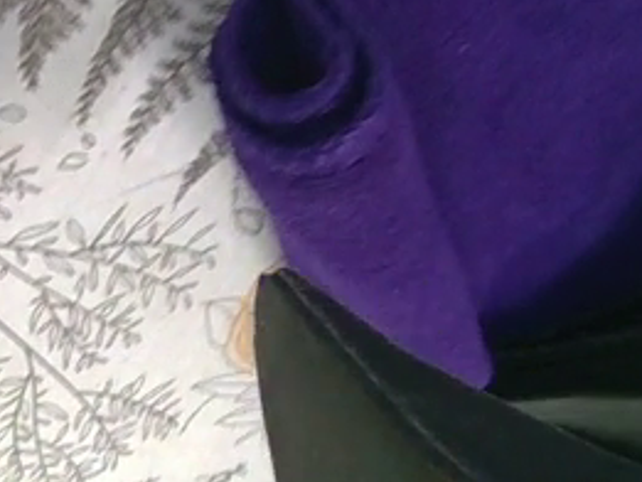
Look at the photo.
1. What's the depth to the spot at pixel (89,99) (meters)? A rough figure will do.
0.17 m
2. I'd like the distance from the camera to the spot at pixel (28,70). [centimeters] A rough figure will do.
16 cm
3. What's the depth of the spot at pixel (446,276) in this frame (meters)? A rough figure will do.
0.22 m
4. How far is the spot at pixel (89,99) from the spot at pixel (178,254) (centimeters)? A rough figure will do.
5 cm
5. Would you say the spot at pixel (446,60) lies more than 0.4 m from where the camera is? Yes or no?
no
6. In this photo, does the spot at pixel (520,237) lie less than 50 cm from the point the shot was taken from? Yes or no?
yes
